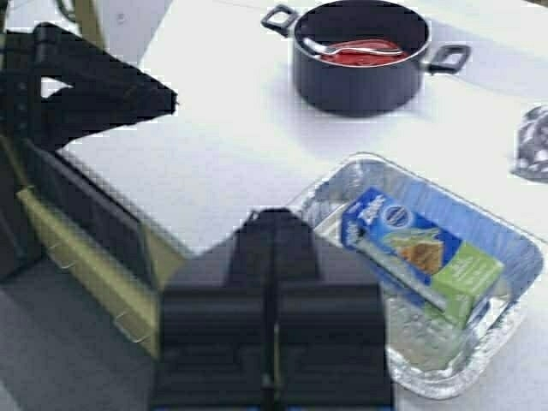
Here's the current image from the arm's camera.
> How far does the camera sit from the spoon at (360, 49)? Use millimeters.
Around 924 millimeters
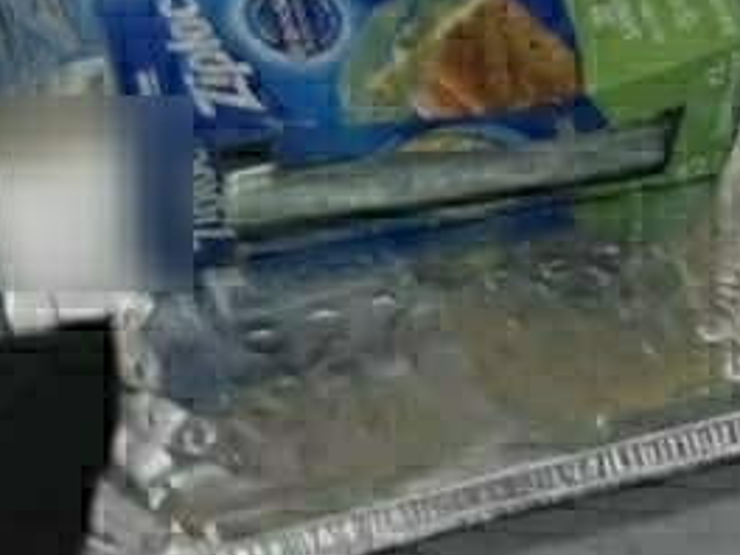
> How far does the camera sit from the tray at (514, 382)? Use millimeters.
Around 519 millimeters
